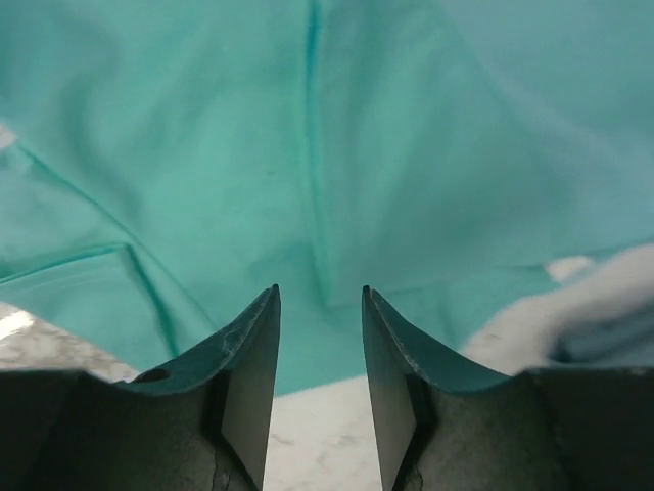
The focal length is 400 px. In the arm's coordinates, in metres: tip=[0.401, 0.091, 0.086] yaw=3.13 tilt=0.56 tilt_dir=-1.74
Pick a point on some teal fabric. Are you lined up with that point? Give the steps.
Teal fabric: pixel (212, 152)
Where the gripper would land: (307, 239)
Error right in the picture ≈ -0.048 m
Error up in the picture ≈ 0.049 m
Picture right, in the arm's axes = (cos(yaw), sin(yaw)) = (cos(3.13), sin(3.13)) = (-1.000, 0.012)
Picture up, in the arm's axes = (-sin(yaw), cos(yaw)) = (-0.012, -1.000)
Move = error right × picture right + error up × picture up = -0.048 × (-1.000, 0.012) + 0.049 × (-0.012, -1.000) = (0.047, -0.050) m
Target = tip + move = (0.401, 0.091) + (0.047, -0.050) = (0.448, 0.041) m
Length of the move = √(0.047² + (-0.050)²) = 0.069 m
Lined up (within 0.02 m)? 0.069 ≥ 0.02, so no
